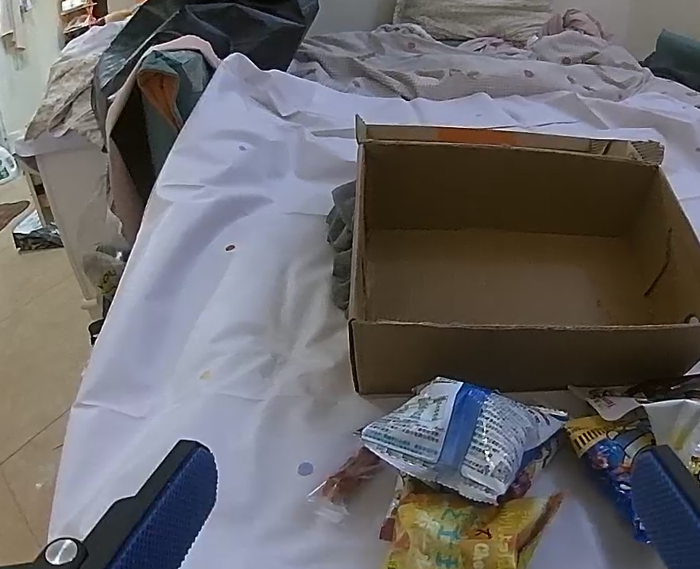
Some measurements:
Measured from the camera, the closer of the surface at <24, 207> and the surface at <235, 490> is the surface at <235, 490>.
From the lens, the surface at <231, 567> is about 248 mm away.
The surface at <284, 0> sits 831 mm from the camera.
Along the camera's viewing axis, the surface at <666, 514> is 77 mm out.
